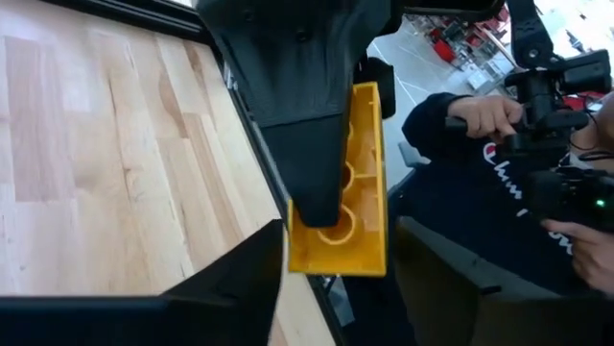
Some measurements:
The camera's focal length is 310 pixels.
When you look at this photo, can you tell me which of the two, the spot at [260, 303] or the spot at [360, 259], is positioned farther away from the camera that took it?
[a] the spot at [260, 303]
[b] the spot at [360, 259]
b
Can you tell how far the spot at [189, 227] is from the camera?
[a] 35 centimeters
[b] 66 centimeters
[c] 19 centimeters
a
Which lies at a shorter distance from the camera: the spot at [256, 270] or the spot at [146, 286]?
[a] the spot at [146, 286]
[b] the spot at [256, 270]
b
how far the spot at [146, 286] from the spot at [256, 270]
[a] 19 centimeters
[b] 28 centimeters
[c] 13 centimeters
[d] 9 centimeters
b
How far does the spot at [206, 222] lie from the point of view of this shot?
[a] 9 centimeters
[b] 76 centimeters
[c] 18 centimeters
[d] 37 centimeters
d
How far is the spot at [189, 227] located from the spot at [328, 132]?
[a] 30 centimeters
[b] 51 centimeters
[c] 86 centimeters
a
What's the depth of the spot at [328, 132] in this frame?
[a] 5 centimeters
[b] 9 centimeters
b
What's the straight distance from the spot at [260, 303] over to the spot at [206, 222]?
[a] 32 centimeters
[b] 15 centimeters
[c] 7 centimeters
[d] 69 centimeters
a
